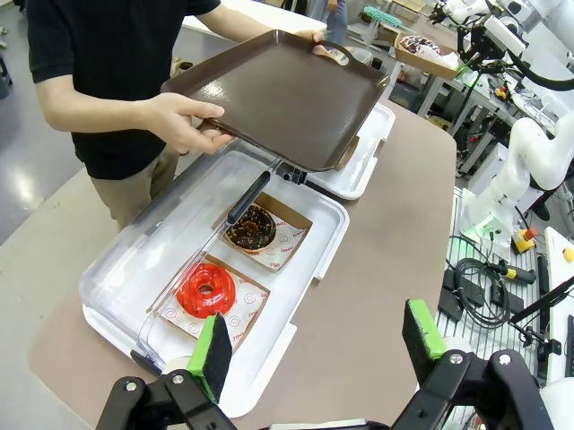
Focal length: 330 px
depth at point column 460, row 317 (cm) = 74.7
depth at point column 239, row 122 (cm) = 47.7
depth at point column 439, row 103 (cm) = 270.6
